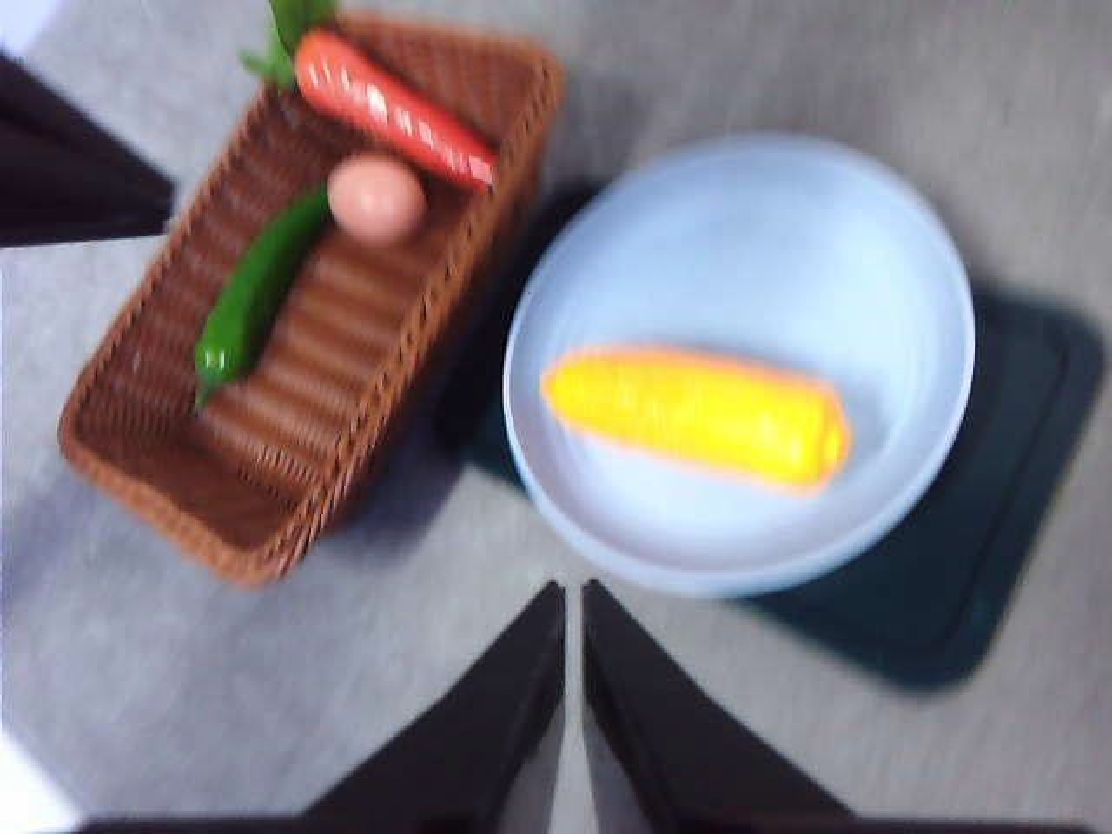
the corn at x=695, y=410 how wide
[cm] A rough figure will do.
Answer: 5 cm
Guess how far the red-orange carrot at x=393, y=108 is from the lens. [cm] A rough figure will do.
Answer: 43 cm
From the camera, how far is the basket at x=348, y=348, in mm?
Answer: 436 mm
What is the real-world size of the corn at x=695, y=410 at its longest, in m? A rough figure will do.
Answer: 0.13 m
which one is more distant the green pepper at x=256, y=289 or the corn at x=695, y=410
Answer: The green pepper
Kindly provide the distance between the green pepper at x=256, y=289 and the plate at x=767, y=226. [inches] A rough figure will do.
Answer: 11 in
